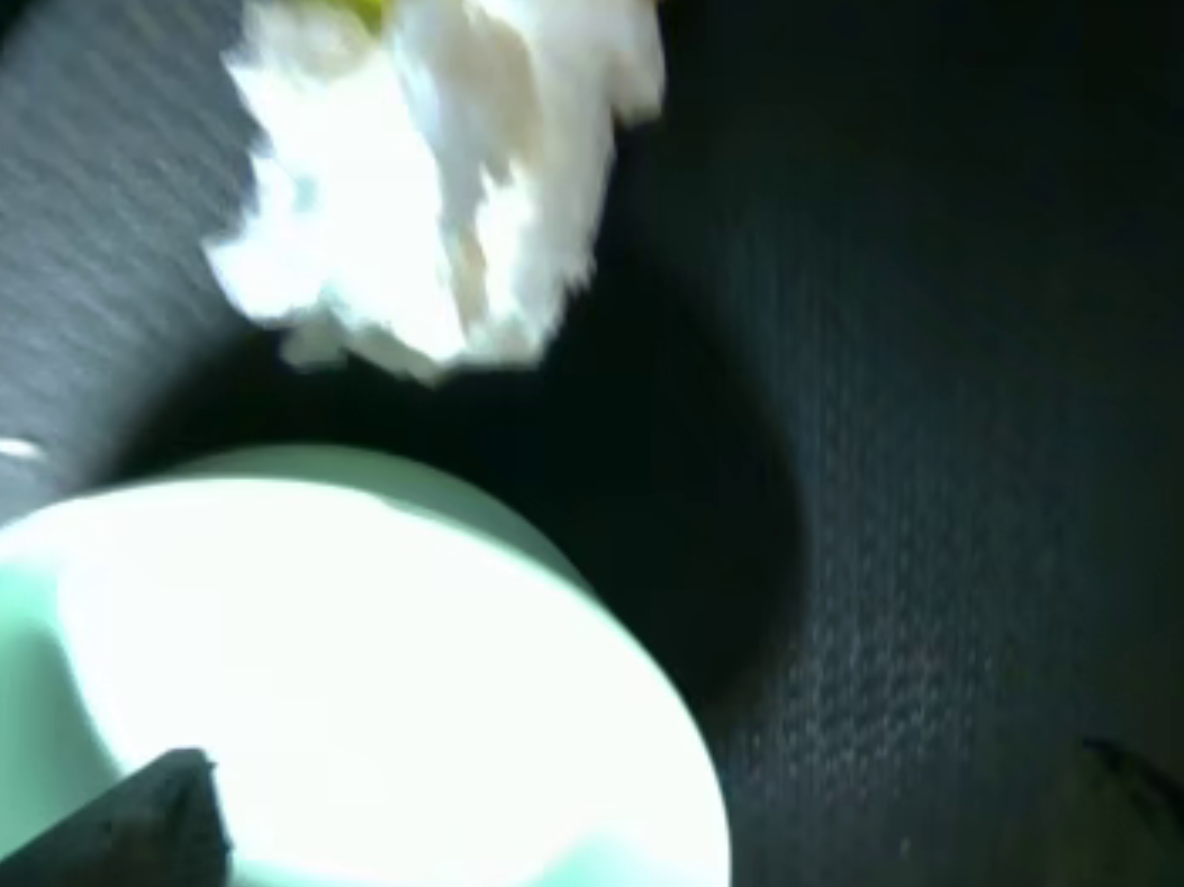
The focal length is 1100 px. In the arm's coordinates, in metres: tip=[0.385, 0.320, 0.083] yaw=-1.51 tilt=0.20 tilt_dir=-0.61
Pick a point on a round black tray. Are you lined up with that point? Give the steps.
Round black tray: pixel (1111, 403)
Going straight down, the gripper lands at: (575, 508)
Offset right in the image ≈ 0.091 m
Offset up in the image ≈ 0.015 m
Image right, in the arm's axes = (cos(yaw), sin(yaw)) = (cos(-1.51), sin(-1.51)) = (0.061, -0.998)
Image up, in the arm's axes = (-sin(yaw), cos(yaw)) = (0.998, 0.061)
Move = offset right × image right + offset up × image up = 0.091 × (0.061, -0.998) + 0.015 × (0.998, 0.061) = (0.021, -0.090) m
New position = tip + move = (0.385, 0.320) + (0.021, -0.090) = (0.406, 0.230) m
Length of the move = √(0.021² + (-0.090)²) = 0.092 m
Lined up (within 0.02 m)? 0.092 ≥ 0.02, so no
